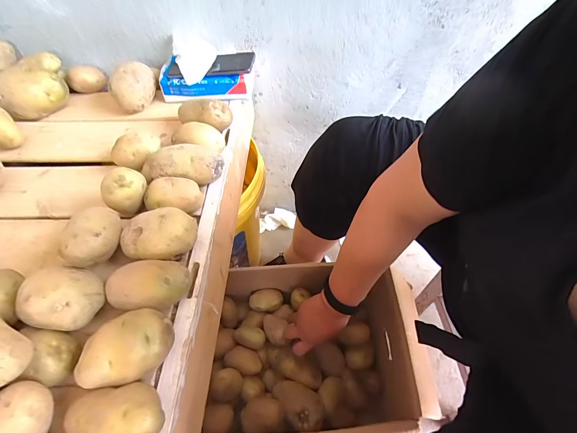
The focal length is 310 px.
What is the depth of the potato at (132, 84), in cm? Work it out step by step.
Endpoints: (131, 61), (131, 114)
True span ≈ 9.2 cm
Span in the image = 114 − 61 = 53 px
Distance = focal length × true span ÷ span in the image = 310 × 9.2 ÷ 53 = 53.8 cm
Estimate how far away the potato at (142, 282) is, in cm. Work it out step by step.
Endpoints: (104, 286), (190, 285)
True span ≈ 9.1 cm
Span in the image = √((190 − 104)² + (286 − 285)²) = 86 px
Distance = focal length × true span ÷ span in the image = 310 × 9.1 ÷ 86 = 32.8 cm
